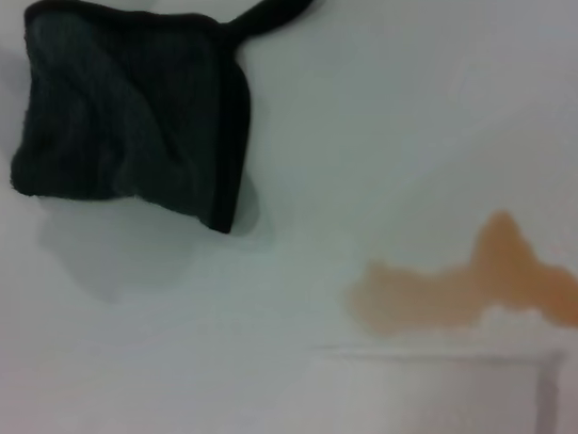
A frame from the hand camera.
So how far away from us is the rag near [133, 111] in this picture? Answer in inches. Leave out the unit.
10.2
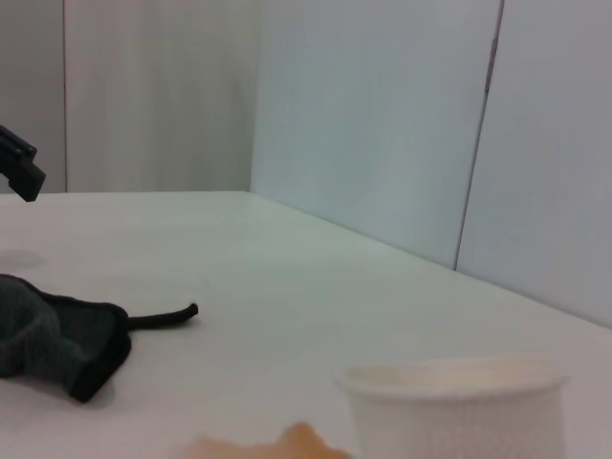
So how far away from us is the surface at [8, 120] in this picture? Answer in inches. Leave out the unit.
63.6
